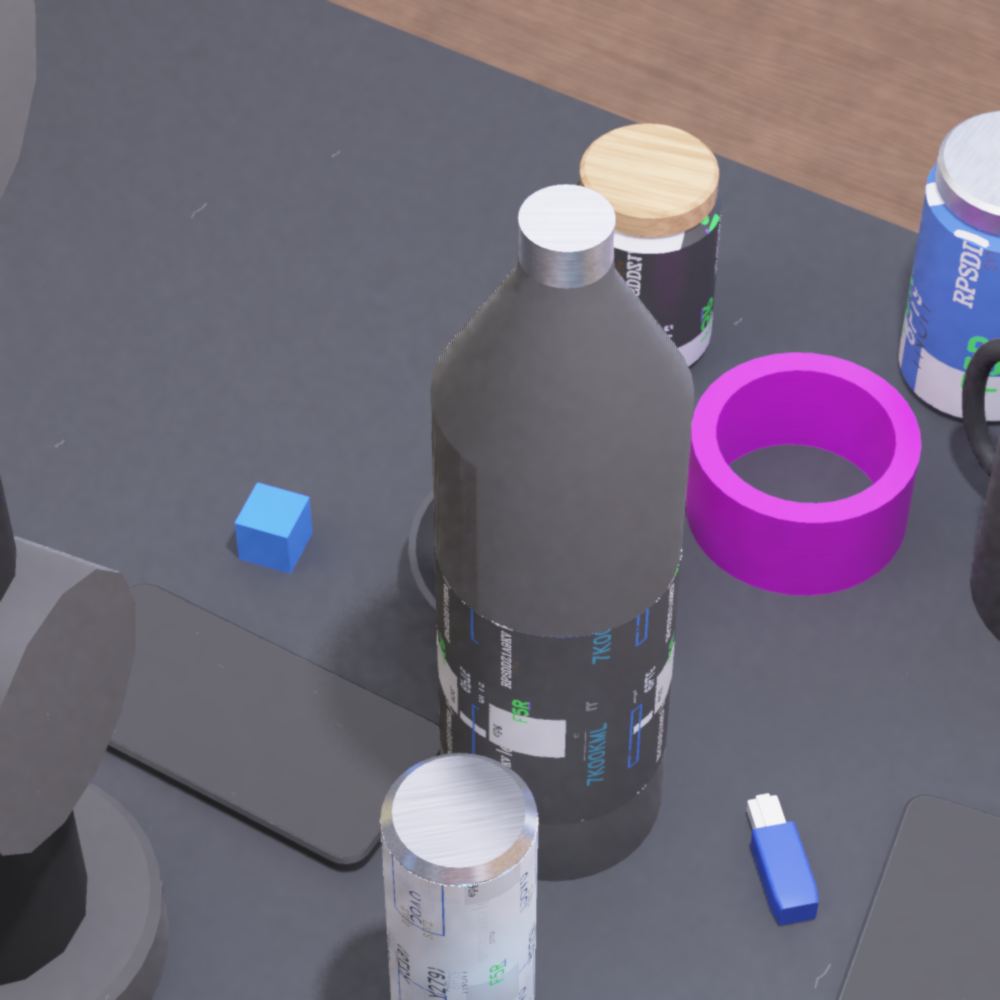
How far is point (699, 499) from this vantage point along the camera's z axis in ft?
3.699

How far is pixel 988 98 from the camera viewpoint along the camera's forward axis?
2.435m

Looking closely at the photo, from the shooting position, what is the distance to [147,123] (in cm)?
132.4

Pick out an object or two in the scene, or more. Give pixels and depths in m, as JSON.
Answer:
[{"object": "jar", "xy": [662, 223], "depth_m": 1.135}, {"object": "can", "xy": [460, 881], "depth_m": 0.883}]

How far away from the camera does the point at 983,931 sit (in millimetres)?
1012

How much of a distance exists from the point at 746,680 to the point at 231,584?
222 millimetres

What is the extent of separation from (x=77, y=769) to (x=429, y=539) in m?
0.266

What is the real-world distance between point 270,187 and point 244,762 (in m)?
0.345

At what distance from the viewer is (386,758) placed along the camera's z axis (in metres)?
1.064

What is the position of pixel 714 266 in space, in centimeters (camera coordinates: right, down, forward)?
(9.5, -10.3, 117.9)

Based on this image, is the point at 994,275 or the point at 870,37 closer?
the point at 994,275

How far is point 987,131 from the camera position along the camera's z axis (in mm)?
1129

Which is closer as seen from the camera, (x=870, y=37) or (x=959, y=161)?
(x=959, y=161)

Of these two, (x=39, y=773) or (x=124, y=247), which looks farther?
(x=124, y=247)

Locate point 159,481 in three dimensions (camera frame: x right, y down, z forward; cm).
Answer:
(-15.0, -0.8, 117.1)

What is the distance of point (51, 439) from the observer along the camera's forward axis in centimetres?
118.7

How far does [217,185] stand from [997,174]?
1.283ft

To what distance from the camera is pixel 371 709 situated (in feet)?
3.543
